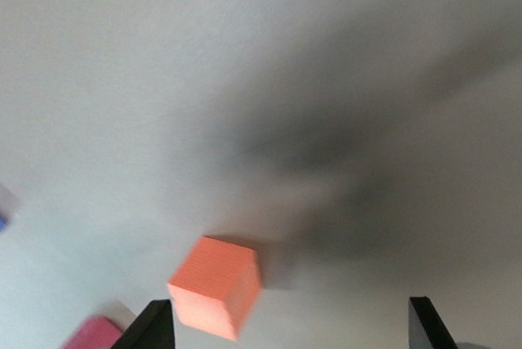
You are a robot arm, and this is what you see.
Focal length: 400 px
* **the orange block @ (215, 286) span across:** 8.3 centimetres.
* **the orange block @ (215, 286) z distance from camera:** 35.8 centimetres.
